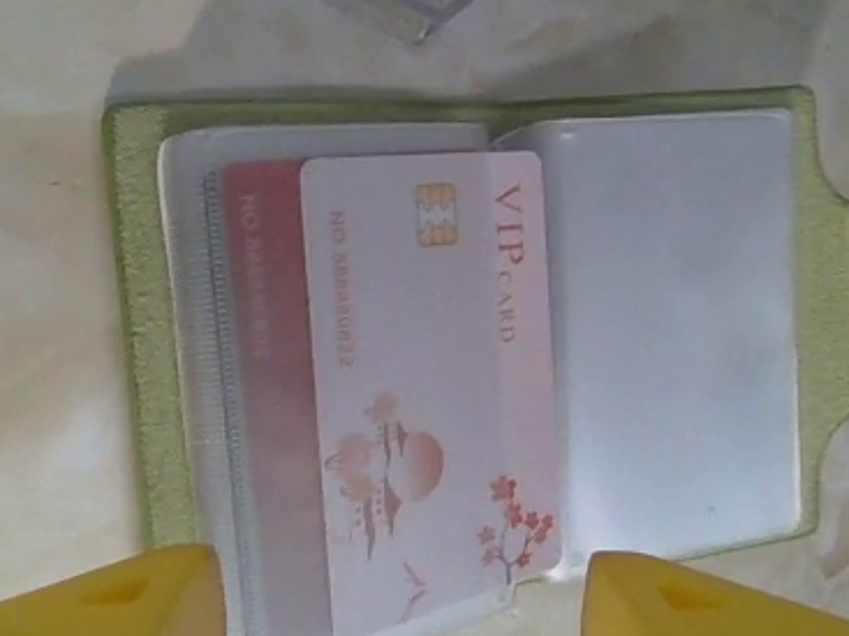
Prompt: From the point of view of a person staring straight into this camera, is the red card at <260, 394> toward their left or right?
Response: right

Prompt: With only leftward moves allowed in the camera's view, which of the red card at <260, 394> or the pale pink card at <424, 394> should be moved to close the gap between them?
Response: the pale pink card

